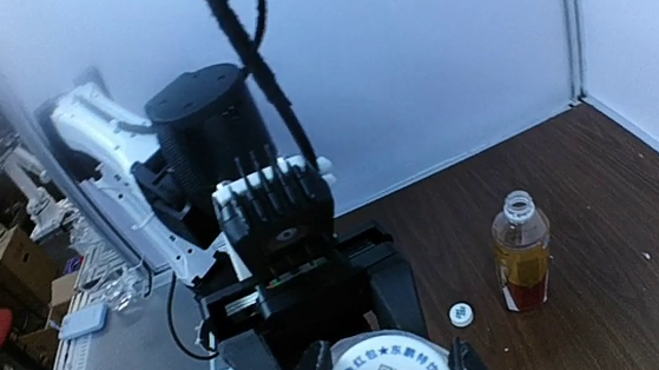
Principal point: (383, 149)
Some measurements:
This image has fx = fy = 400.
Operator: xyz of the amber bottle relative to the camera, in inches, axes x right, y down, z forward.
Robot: (5.9, 4.9, 15.9)
